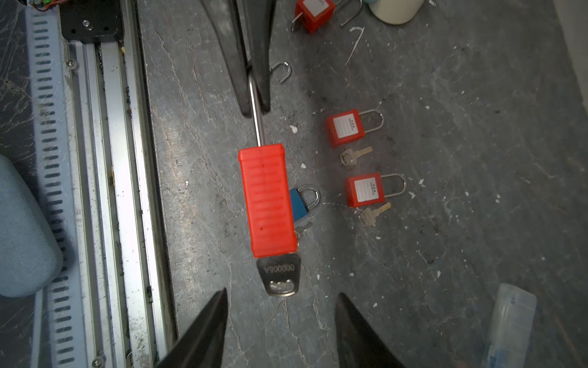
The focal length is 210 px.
Compared with the blue padlock @ 298,204, does the red padlock @ 269,200 need the focus ring turned more toward infinity?
Answer:
no
Putting the loose key @ 352,156 and the shackle @ 257,117 in a lunchbox without changing their sideways order in the image, on which side does the loose key @ 352,156 end up: right or left?
Answer:
right
Suppose a gust pushed the loose key @ 352,156 leftward in the camera's view. Would that bring it nearer to the shackle @ 257,117 side to side?
Answer:
yes
